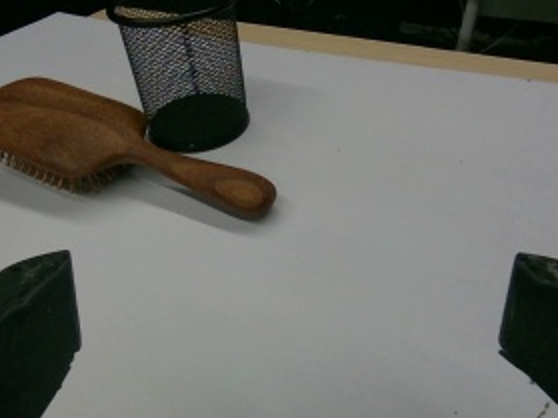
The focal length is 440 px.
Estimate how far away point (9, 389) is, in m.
0.063
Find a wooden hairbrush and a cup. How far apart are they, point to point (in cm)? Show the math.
Wooden hairbrush: pixel (61, 133), depth ~ 28.6 cm
Cup: pixel (177, 31), depth ~ 26.5 cm
Offset across the image ~ 9.9 cm
Depth offset = 28.6 - 26.5 = 2.1 cm
Distance = sqrt(offset across the image**2 + depth offset**2) = sqrt(9.9**2 + 2.1**2) = 10.1 cm
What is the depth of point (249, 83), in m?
0.401
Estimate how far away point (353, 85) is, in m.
0.379
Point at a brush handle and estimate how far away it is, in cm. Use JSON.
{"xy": [239, 191], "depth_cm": 25.6}
